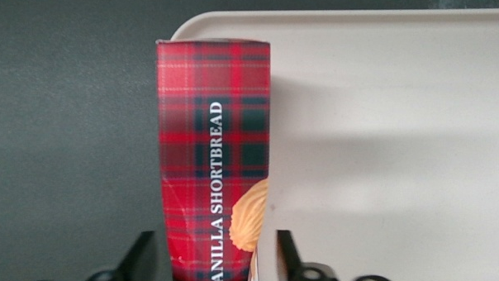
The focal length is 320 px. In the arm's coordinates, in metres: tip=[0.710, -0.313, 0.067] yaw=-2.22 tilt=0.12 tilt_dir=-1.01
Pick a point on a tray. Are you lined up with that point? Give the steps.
Tray: at (383, 183)
Spot straight below the gripper: (213, 240)
Offset right in the image: about 0.118 m
Offset up in the image: about 0.014 m
Image right, in the arm's axes = (cos(yaw), sin(yaw)) = (cos(-2.22), sin(-2.22)) = (-0.605, -0.797)
Image up, in the arm's axes = (-sin(yaw), cos(yaw)) = (0.797, -0.605)
Move = offset right * image right + offset up * image up = 0.118 * (-0.605, -0.797) + 0.014 * (0.797, -0.605) = (-0.060, -0.103) m
Target = tip + move = (0.710, -0.313) + (-0.060, -0.103) = (0.650, -0.416) m
Length of the move = sqrt((-0.060)^2 + (-0.103)^2) = 0.119 m
Lined up (within 0.02 m)? 0.119 >= 0.02, so no
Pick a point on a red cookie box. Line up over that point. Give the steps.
Red cookie box: at (213, 175)
Spot straight below the gripper: (213, 240)
Offset right in the image: about 0.002 m
Offset up in the image: about 0.042 m
Image right, in the arm's axes = (cos(yaw), sin(yaw)) = (cos(-2.22), sin(-2.22)) = (-0.605, -0.797)
Image up, in the arm's axes = (-sin(yaw), cos(yaw)) = (0.797, -0.605)
Move = offset right * image right + offset up * image up = 0.002 * (-0.605, -0.797) + 0.042 * (0.797, -0.605) = (0.032, -0.027) m
Target = tip + move = (0.710, -0.313) + (0.032, -0.027) = (0.742, -0.340) m
Length of the move = sqrt(0.032^2 + (-0.027)^2) = 0.042 m
Already lined up (within 0.02 m)? 0.042 >= 0.02, so no
